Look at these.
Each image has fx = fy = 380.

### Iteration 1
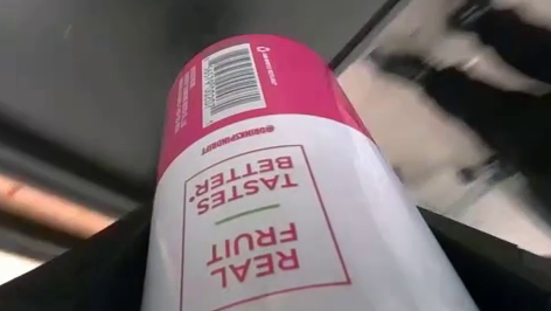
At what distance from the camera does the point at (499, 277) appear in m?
0.069
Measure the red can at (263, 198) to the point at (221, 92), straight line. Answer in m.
0.035

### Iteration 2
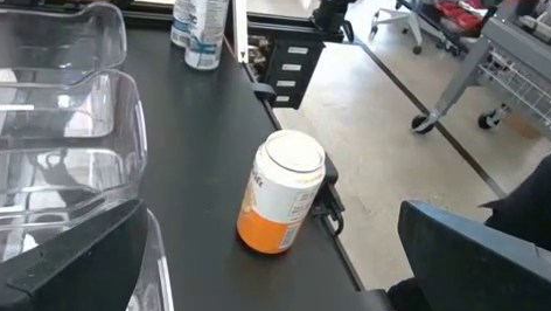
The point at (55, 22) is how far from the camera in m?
0.488
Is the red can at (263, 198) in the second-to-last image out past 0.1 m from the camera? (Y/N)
N
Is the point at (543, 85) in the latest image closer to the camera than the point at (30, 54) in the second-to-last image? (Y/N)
N

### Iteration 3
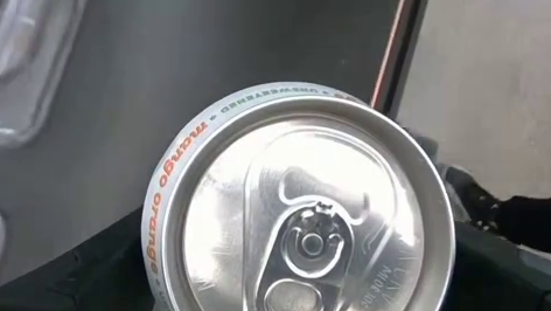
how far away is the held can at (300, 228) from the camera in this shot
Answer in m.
0.068

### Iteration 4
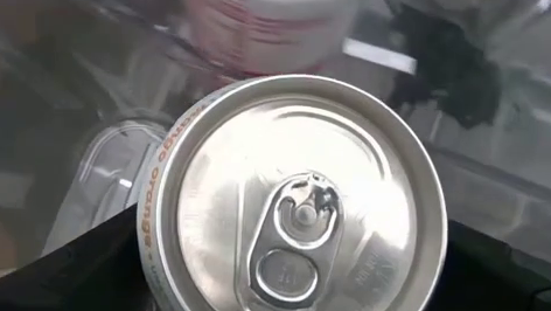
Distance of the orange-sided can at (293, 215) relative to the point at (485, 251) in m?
0.038
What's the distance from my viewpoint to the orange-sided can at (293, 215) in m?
0.071
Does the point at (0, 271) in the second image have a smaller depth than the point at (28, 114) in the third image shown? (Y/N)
Y
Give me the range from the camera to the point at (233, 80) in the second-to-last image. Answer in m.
0.240
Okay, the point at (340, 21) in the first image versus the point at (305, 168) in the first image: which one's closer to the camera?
point at (305, 168) in the first image
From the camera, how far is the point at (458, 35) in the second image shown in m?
3.519
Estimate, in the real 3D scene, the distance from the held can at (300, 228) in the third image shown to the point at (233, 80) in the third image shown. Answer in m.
0.185
